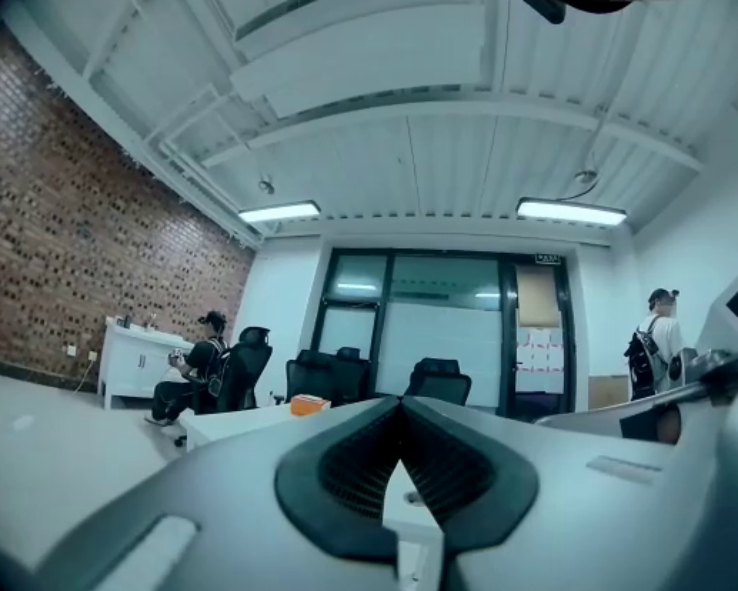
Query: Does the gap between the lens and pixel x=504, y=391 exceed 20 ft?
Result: no
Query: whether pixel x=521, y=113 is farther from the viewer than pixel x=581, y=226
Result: no
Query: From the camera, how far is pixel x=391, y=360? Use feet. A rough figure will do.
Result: ~9 ft
